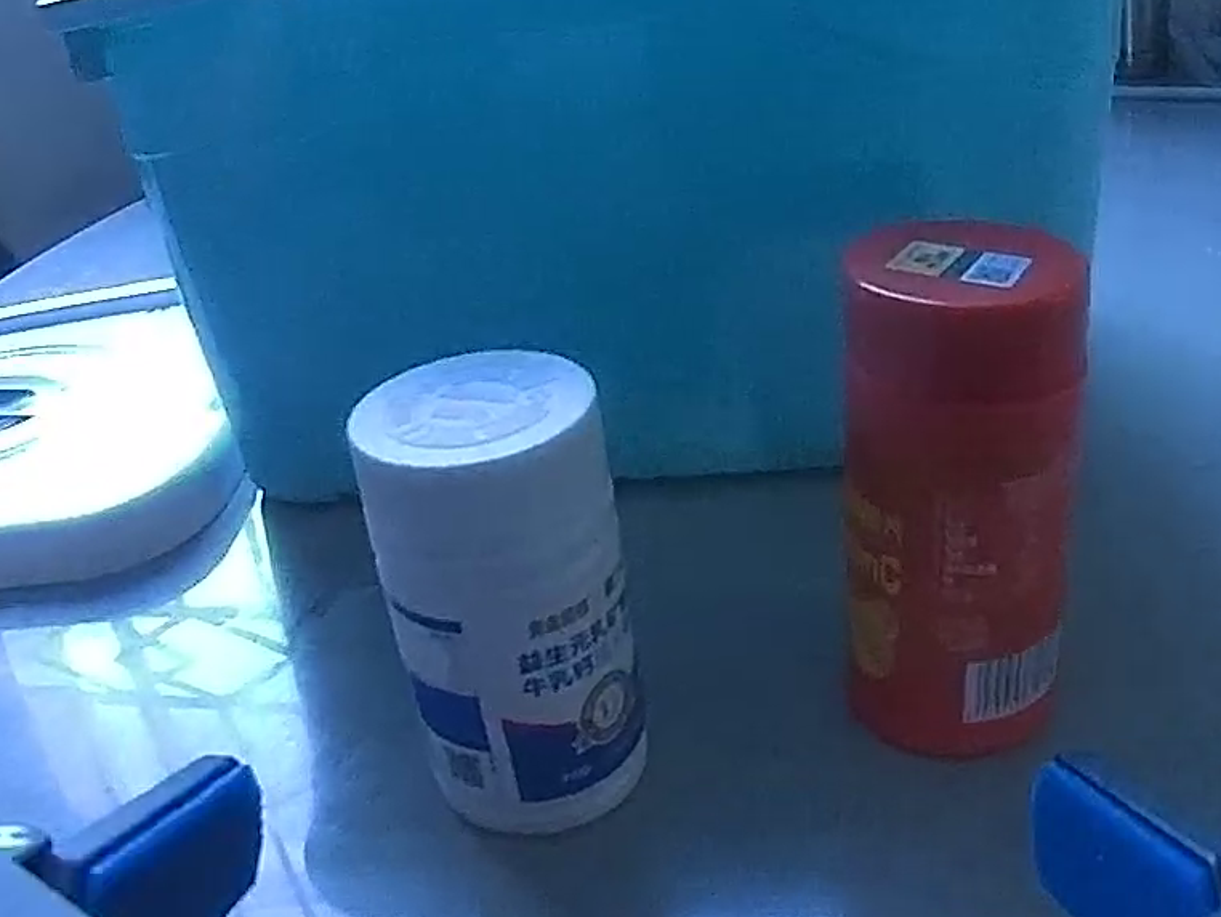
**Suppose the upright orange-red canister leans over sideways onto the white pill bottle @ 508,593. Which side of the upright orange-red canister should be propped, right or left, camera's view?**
Left

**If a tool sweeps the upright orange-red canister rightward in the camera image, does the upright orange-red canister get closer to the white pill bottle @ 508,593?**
No

